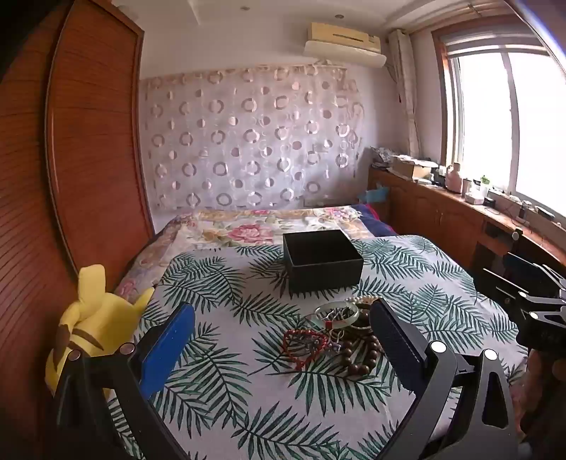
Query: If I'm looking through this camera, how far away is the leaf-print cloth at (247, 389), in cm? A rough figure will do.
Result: 21cm
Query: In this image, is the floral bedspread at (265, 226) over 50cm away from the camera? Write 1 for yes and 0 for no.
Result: 1
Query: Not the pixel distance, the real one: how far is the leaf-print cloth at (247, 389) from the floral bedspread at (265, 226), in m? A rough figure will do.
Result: 1.16m
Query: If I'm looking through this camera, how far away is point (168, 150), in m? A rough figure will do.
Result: 1.84m
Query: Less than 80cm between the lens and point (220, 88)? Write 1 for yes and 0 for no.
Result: 0
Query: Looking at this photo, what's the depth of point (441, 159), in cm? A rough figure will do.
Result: 155cm
